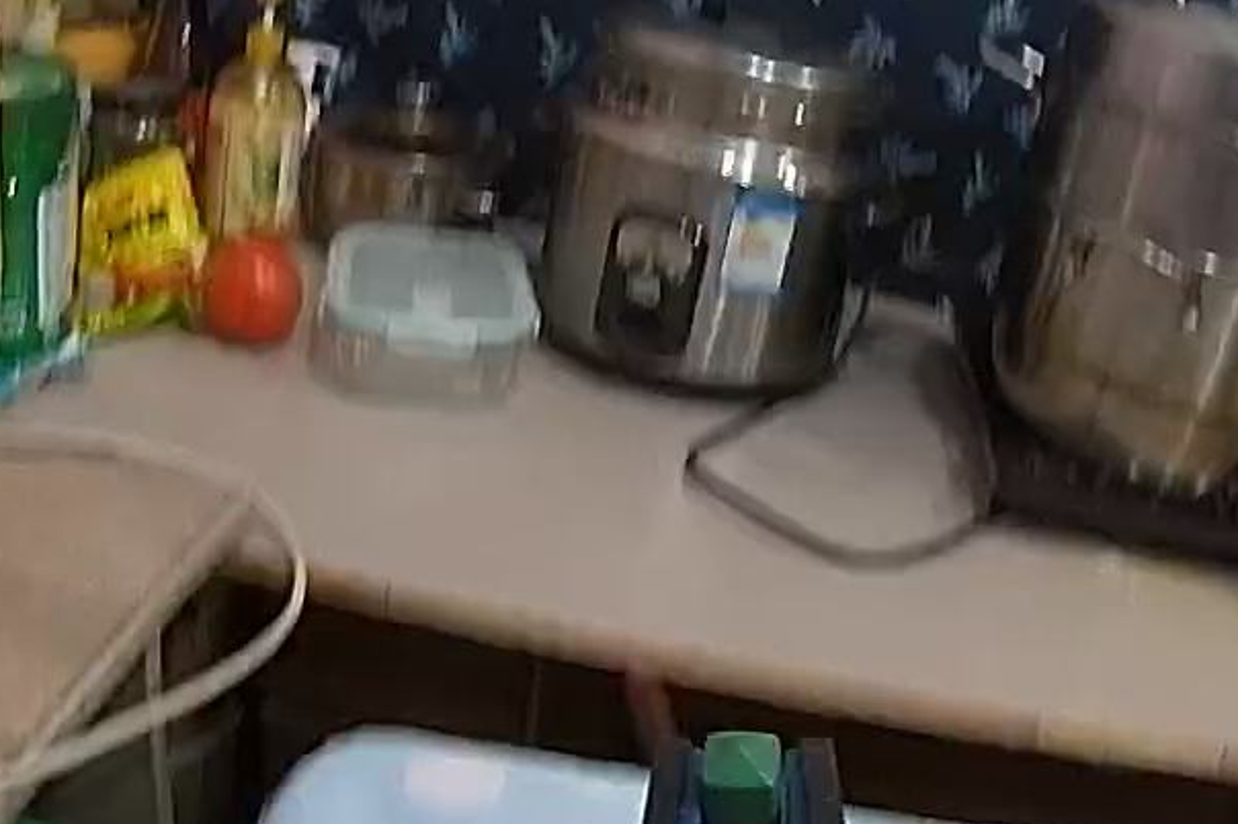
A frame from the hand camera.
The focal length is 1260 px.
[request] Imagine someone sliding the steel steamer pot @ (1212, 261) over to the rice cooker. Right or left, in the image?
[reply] Left
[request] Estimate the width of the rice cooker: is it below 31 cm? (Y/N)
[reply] Y
